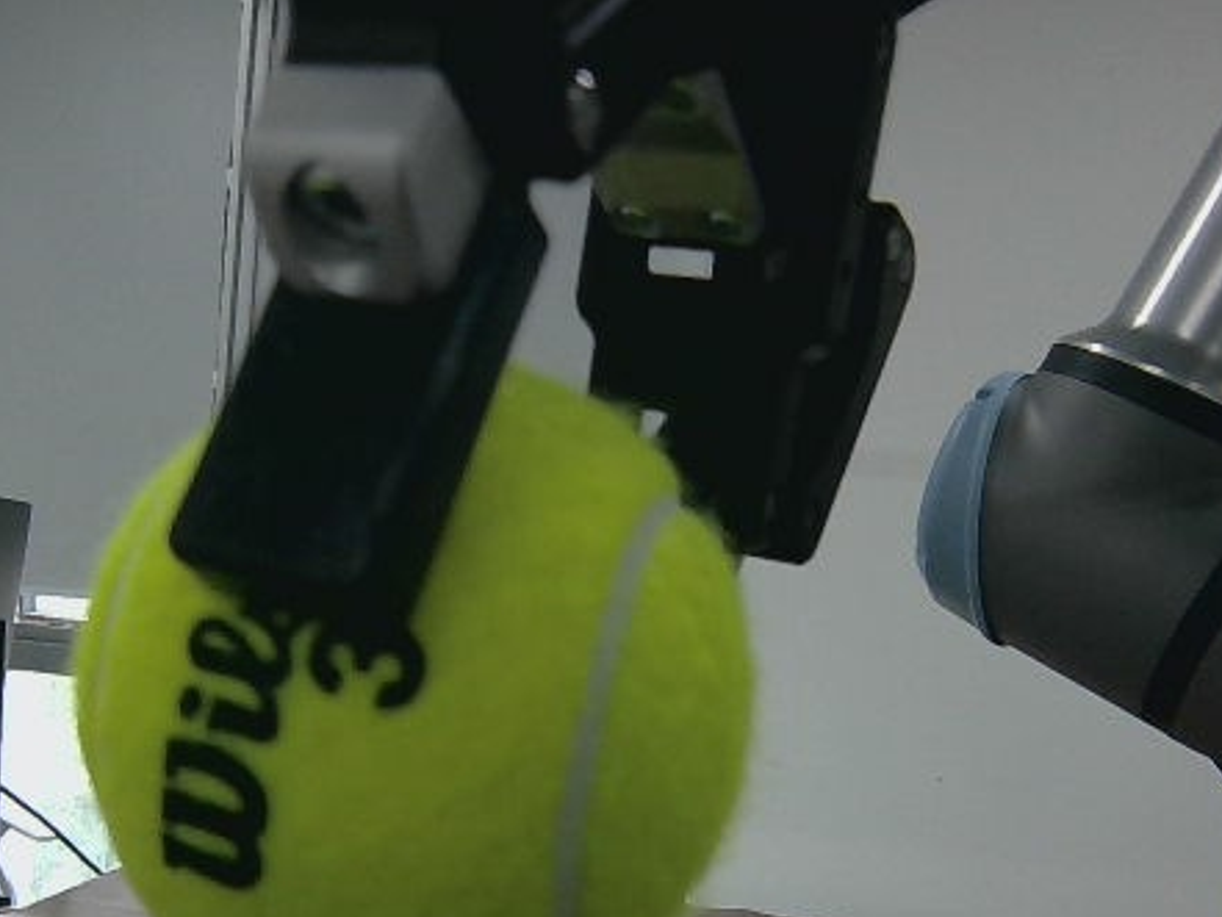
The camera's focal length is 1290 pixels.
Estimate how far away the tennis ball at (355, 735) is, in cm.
11.7
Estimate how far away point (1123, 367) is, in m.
0.408
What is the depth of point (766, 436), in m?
0.184
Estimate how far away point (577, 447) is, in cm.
11.3
